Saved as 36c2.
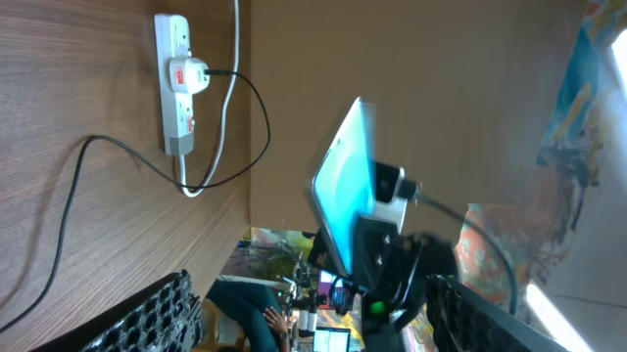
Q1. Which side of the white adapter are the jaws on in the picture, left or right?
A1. right

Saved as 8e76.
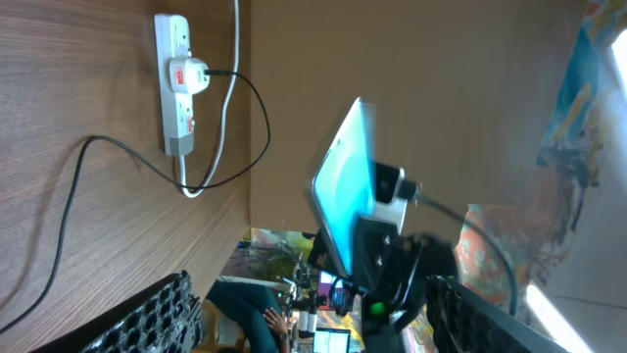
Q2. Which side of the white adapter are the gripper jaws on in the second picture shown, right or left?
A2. right

